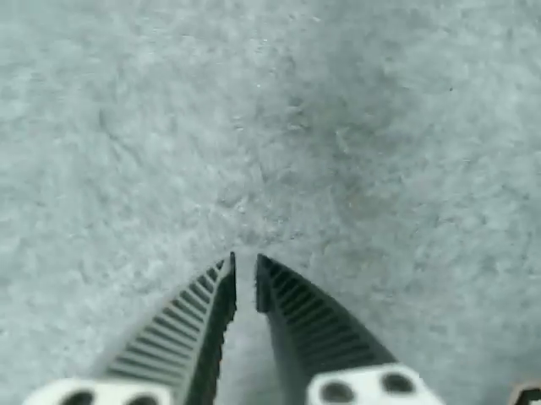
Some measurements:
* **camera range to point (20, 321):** 26 centimetres
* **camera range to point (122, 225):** 25 centimetres
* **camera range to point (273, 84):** 24 centimetres
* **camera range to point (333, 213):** 25 centimetres
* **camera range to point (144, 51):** 24 centimetres
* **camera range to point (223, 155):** 24 centimetres
